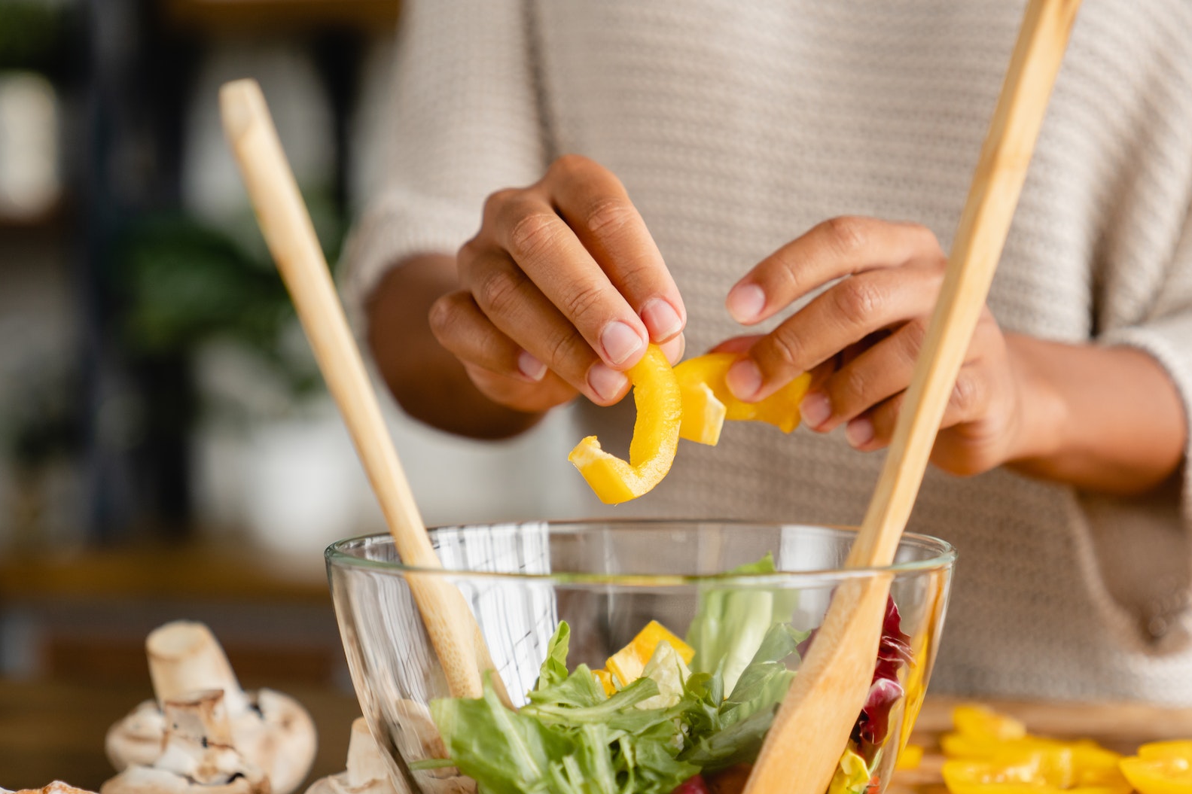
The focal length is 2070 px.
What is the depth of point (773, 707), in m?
0.629
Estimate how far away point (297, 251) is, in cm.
61.3
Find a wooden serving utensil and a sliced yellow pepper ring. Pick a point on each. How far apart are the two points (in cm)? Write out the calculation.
Wooden serving utensil: pixel (347, 378), depth ≈ 63.1 cm
Sliced yellow pepper ring: pixel (1038, 777), depth ≈ 80.1 cm
Offset across the image ≈ 27.9 cm
Depth offset = 80.1 − 63.1 = 17.0 cm
Straight-line distance = √(offset across the image² + depth offset²) = √(27.9² + 17.0²) = 32.7 cm
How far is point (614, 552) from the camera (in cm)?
76.3
